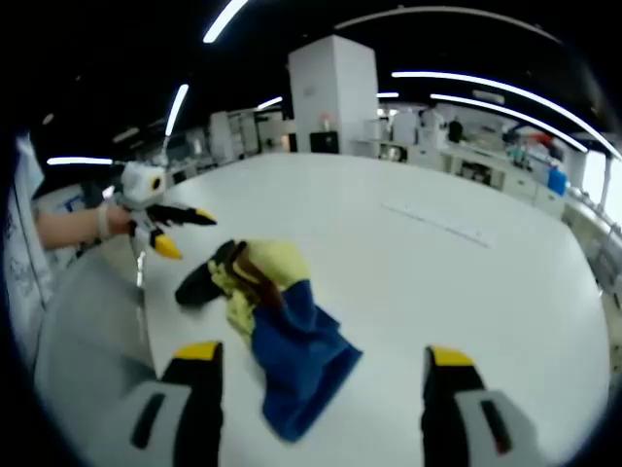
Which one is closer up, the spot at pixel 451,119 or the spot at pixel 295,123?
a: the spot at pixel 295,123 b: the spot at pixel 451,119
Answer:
a
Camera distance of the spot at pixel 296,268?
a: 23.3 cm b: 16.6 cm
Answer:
a
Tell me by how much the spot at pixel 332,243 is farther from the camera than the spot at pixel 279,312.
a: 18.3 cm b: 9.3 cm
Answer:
a
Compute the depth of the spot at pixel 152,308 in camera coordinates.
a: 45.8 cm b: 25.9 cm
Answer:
b
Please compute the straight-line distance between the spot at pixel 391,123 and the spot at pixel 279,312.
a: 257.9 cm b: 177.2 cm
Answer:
a
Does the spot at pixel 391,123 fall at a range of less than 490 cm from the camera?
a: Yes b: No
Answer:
a
